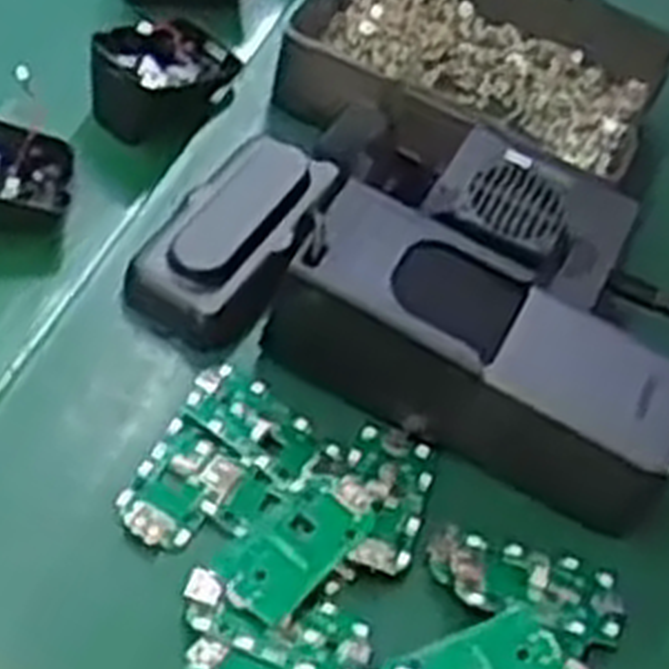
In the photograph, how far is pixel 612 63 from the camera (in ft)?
2.338

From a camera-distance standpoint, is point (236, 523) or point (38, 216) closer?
point (236, 523)

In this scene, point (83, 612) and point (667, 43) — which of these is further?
point (667, 43)

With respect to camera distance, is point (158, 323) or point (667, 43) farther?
point (667, 43)

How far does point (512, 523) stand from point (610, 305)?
0.108m

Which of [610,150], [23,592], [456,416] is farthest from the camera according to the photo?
[610,150]

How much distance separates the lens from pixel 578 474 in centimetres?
55.3

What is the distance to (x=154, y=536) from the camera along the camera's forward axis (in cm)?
52.2

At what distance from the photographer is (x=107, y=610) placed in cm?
49.8

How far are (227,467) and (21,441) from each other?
0.252 ft

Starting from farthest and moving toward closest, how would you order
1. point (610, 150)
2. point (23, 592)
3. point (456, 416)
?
point (610, 150)
point (456, 416)
point (23, 592)

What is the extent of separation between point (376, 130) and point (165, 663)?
0.252 meters

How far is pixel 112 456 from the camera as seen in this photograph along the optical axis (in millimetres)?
540

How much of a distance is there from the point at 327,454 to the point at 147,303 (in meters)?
0.095

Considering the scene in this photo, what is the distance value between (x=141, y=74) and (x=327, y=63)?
8.4 centimetres

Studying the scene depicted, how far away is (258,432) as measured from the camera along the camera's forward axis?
0.549 meters

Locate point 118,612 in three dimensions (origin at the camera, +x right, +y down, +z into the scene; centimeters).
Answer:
(-7.4, 9.4, 49.9)

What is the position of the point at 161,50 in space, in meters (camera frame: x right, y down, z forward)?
(-0.079, -0.130, 0.657)

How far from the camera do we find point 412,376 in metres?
0.548

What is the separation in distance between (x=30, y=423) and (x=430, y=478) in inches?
5.97

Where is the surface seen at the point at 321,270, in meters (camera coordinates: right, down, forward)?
(-0.005, -0.024, 0.535)

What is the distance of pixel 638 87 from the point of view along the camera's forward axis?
0.699 meters

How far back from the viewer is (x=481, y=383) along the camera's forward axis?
536 millimetres
